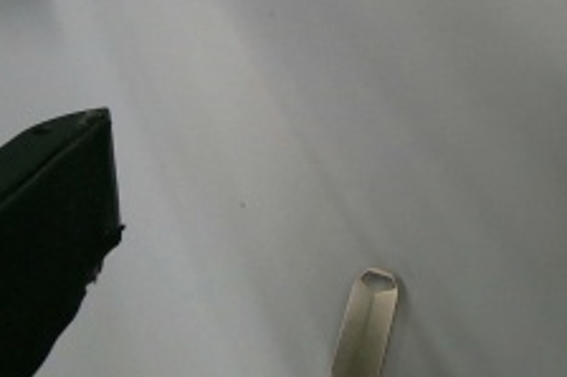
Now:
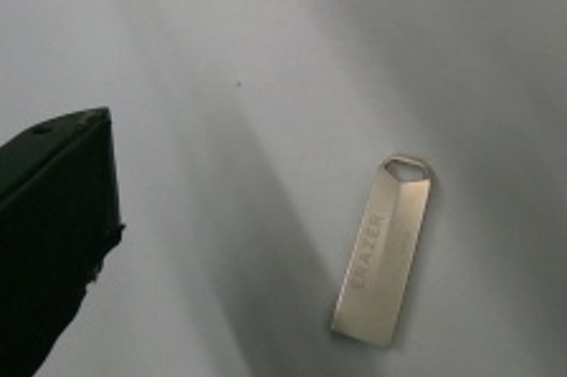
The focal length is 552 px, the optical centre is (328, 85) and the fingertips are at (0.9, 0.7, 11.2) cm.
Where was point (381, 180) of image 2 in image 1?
[358, 290]
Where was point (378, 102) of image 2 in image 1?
[356, 220]
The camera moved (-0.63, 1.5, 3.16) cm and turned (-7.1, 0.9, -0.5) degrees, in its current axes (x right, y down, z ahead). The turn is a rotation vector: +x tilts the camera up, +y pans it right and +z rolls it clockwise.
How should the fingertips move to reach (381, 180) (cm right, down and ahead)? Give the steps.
In image 1: (358, 290)
Lens distortion: small
Without the rotation = (358, 290) rotated by (7.1, -0.9, 0.5) degrees = (347, 215)
Shift in y = 215 - 180 = 35 px
Pixels from centre = 215 - 85 = 130 px
Depth = (focal length * move down - pixels from centre * move ahead) / shift = (552 * 1.5 - 130 * 3.16) / 35 = (828 - 410.8) / 35 = 417.2 / 35 = 11.9 cm
Right of the camera = (x - centre x) * depth / focal length = (381 - 328) * 11.9 / 552 = 1.1 cm
Down from the camera = (y - centre y) * depth / focal length = (180 - 85) * 11.9 / 552 = 2.0 cm
From the fingertips = (right, down, depth) - fingertips = (1.1, 2.0, 11.9) - (0.9, 0.7, 11.2) = (0.2, 1.3, 0.7) cm
Between the fingers? maybe
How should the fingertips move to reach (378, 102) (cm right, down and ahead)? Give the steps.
In image 1: (356, 220)
Lens distortion: small
Without the rotation = (356, 220) rotated by (7.1, -0.9, 0.5) degrees = (346, 149)
Shift in y = 149 - 102 = 47 px
Pixels from centre = 149 - 85 = 64 px
Depth = (focal length * move down - pixels from centre * move ahead) / shift = (552 * 1.5 - 64 * 3.16) / 47 = (828 - 202.24) / 47 = 625.76 / 47 = 13.3 cm
Right of the camera = (x - centre x) * depth / focal length = (378 - 328) * 13.3 / 552 = 1.2 cm
Down from the camera = (y - centre y) * depth / focal length = (102 - 85) * 13.3 / 552 = 0.4 cm
From the fingertips = (right, down, depth) - fingertips = (1.2, 0.4, 13.3) - (0.9, 0.7, 11.2) = (0.3, -0.3, 2.1) cm
Between the fingers? no
